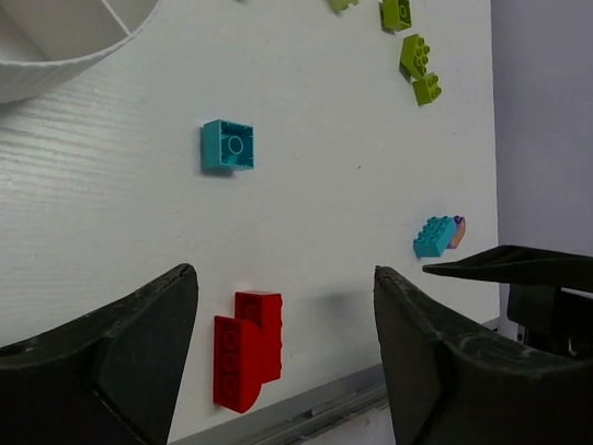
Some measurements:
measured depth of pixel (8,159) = 22cm
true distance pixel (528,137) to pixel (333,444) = 68cm
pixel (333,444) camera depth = 41cm
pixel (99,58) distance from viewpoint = 18cm
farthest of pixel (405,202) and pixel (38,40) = pixel (405,202)
